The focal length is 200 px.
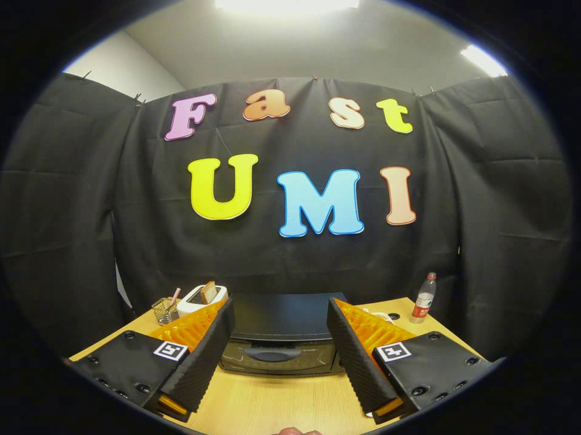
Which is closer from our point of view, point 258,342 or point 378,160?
point 258,342

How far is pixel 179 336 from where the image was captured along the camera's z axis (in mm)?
71

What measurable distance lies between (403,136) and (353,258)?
0.765 meters

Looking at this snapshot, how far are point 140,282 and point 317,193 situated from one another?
0.959 meters

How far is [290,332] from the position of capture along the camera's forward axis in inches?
12.23

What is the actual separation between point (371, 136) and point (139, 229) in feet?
3.934

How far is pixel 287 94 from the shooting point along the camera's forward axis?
0.781m

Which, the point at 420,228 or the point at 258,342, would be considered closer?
the point at 258,342

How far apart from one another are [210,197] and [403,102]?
4.151 feet

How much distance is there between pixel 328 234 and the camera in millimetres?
752

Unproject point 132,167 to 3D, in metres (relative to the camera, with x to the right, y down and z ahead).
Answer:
(-0.795, -0.294, 0.702)

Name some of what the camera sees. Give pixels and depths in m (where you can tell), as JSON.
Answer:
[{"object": "wooden table", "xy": [281, 405]}, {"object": "white pop-up toaster", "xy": [200, 300], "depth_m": 0.488}, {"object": "clear water bottle", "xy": [423, 298]}, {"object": "black toaster oven", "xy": [281, 338], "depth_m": 0.289}, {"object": "small wire basket", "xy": [165, 310]}]

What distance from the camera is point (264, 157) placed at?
29.69 inches

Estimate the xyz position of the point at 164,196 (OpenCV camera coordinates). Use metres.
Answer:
(-0.548, -0.107, 0.715)

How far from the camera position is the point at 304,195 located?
2.473ft

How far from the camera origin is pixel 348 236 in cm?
75.6

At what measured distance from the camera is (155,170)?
0.717 metres
